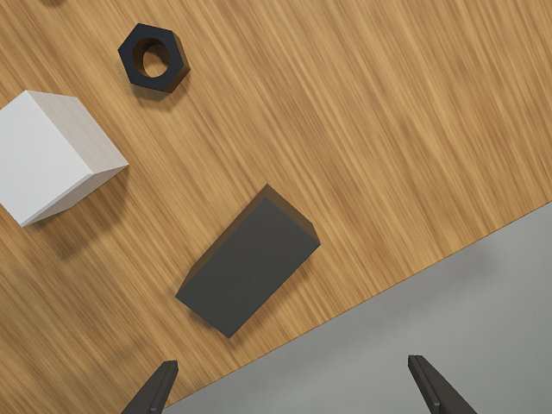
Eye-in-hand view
<question>Of the nut seen at 138,50 and the spot at pixel 8,371, which is a longer way from the camera?</question>
<answer>It's the spot at pixel 8,371.</answer>
<question>At what distance from the camera does the box seen at 248,262 appear?</question>
<answer>Approximately 19.6 cm.</answer>
<question>How far is the spot at pixel 399,148 from me, looking through this camera?</question>
<answer>22.8 cm or so.</answer>
<question>In this picture, how far from the camera is the cube seen at 51,155?</question>
<answer>Estimated at 17.8 cm.</answer>
<question>ok so the spot at pixel 463,185 and the spot at pixel 166,35, which one is further away from the camera in this shot</question>
<answer>The spot at pixel 463,185 is the more distant one.</answer>
<question>Which of the spot at pixel 333,248 and the spot at pixel 361,355 is at the greater distance from the camera?</question>
<answer>The more distant is the spot at pixel 361,355.</answer>
<question>Checking: how far is the spot at pixel 397,191 from my camera right now?</question>
<answer>Maybe 23.4 cm.</answer>
